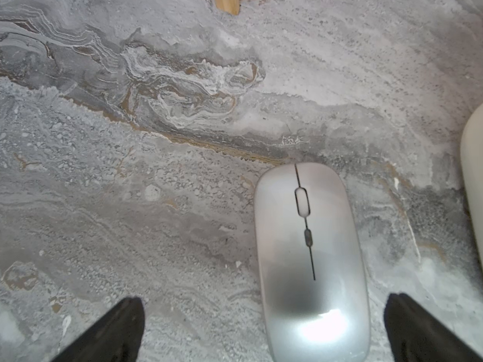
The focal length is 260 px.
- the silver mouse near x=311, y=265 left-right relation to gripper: Right
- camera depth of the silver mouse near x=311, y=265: 13 cm
